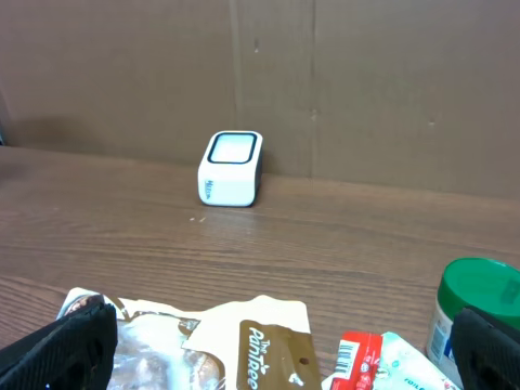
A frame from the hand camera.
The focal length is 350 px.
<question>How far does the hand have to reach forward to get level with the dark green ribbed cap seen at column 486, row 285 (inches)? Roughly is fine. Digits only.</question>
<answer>5</answer>
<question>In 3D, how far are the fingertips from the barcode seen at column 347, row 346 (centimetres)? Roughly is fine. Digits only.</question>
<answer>20</answer>
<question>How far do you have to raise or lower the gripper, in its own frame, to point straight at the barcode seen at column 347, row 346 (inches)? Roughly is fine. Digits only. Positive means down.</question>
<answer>6</answer>
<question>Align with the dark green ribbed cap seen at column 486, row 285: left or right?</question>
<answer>right</answer>
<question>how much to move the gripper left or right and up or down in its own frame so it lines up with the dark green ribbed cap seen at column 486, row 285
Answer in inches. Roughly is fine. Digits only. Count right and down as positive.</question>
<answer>6, 4</answer>
